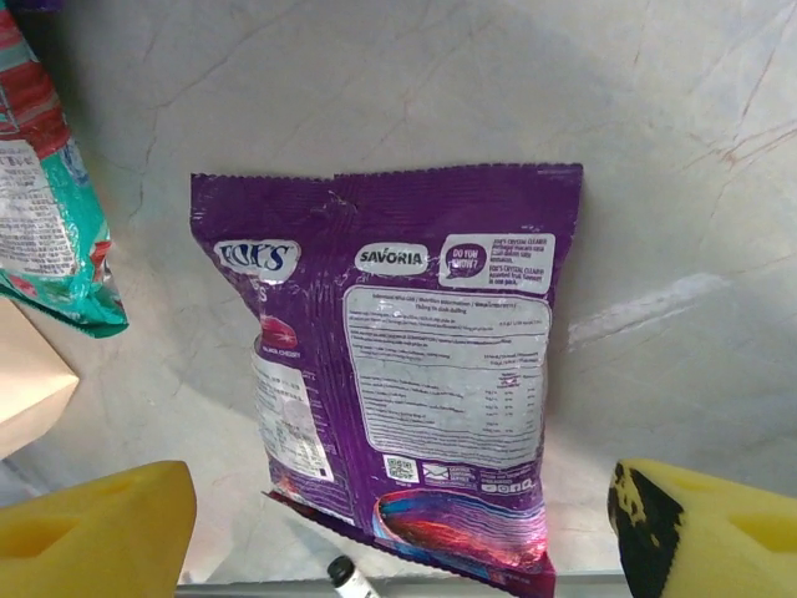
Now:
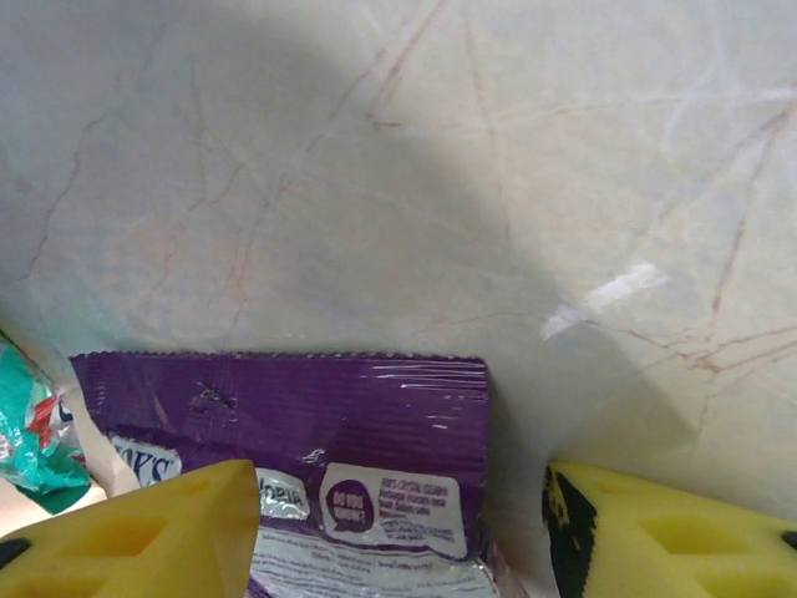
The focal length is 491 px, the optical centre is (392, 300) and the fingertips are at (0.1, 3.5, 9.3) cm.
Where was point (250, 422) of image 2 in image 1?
[376, 216]
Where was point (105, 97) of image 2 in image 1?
out of view
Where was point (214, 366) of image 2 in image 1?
[342, 183]
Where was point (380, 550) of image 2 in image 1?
[479, 292]
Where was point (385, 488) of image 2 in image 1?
[497, 244]
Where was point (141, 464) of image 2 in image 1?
[258, 250]
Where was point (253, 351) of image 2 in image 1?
[381, 172]
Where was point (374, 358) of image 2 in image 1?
[496, 166]
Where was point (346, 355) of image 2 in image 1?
[470, 166]
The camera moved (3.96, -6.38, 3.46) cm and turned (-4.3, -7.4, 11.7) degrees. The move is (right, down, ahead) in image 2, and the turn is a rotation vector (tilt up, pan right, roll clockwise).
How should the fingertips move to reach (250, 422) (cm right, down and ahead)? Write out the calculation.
Match in image 1: (376, 216)
Lens distortion: small
Corrected for the turn = (376, 216) rotated by (4.3, 7.4, -11.7) degrees = (419, 176)
Parallax in y = 176 − 422 = -246 px
Pixels from centre = 176 − 300 = -124 px
Depth = (focal length × move down − pixels from centre × move ahead) ÷ parallax = (491 × (-6.38) − (-124) × 3.46) ÷ (-246) = (-3132.58 − (-429.04)) ÷ (-246) = -2703.54 ÷ (-246) = 11.0 cm
Right of the camera = (x − centre x) × depth ÷ focal length = (250 − 392) × 11.0 ÷ 491 = -3.2 cm
Down from the camera = (y − centre y) × depth ÷ focal length = (422 − 300) × 11.0 ÷ 491 = 2.7 cm
From the fingertips = (right, down, depth) − fingertips = (-3.2, 2.7, 11.0) − (0.1, 3.5, 9.3) = (-3.3, -0.8, 1.7) cm
Between the fingers? no
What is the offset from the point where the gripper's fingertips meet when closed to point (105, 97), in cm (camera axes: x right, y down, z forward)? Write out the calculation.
Match in image 1: out of view, so can't triangulate
Depth by eye ≈ 8.1 cm
Right of the camera = (x − centre x) × depth ÷ focal length = (105 − 392) × 8.1 ÷ 491 = -4.7 cm
Down from the camera = (y − centre y) × depth ÷ focal length = (97 − 300) × 8.1 ÷ 491 = -3.3 cm
From the fingertips = (right, down, depth) − fingertips = (-4.7, -3.3, 8.1) − (0.1, 3.5, 9.3) = (-4.8, -6.8, -1.2) cm
Between the fingers? no
